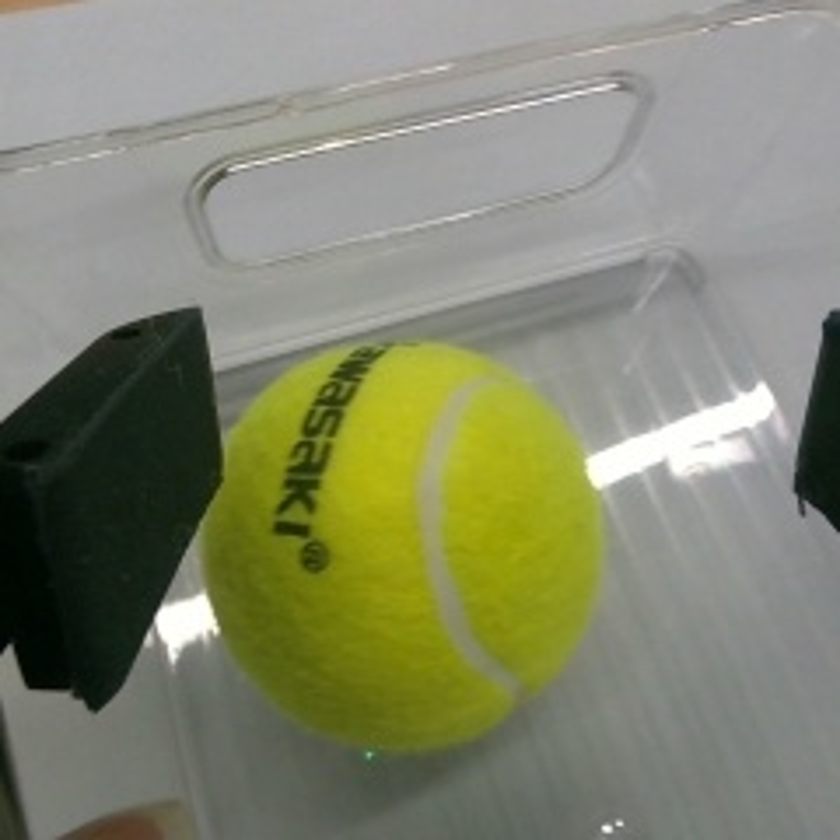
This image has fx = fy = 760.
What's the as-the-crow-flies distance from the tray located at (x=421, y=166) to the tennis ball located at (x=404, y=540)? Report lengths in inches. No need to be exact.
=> 5
